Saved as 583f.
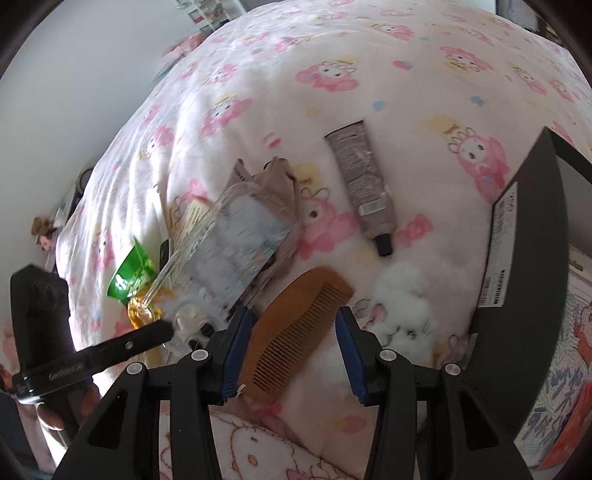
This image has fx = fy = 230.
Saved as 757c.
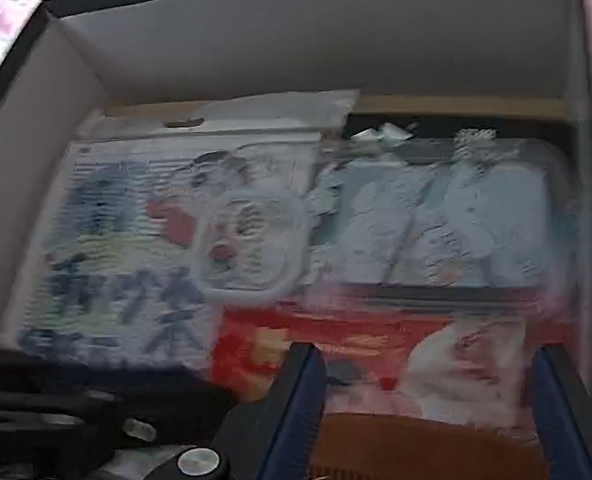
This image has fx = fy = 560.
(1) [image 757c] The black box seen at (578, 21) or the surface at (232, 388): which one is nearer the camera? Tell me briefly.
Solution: The black box seen at (578, 21) is closer to the camera.
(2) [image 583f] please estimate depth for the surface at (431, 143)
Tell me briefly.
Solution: Roughly 16.9 cm from the viewpoint.
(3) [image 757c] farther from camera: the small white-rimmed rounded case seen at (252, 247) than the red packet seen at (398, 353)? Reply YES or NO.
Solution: YES.
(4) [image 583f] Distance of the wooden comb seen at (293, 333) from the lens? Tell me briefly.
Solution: 16.6 cm or so.
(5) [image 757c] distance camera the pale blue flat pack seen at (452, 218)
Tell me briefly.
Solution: It's roughly 19.9 cm from the lens.
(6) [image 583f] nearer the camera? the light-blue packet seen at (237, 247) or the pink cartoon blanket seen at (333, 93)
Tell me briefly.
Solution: Looks like the light-blue packet.
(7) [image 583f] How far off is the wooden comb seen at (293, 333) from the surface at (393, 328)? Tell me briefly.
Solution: 7.4 cm
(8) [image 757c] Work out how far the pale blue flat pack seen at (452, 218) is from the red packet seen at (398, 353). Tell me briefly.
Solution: Around 5.4 cm.
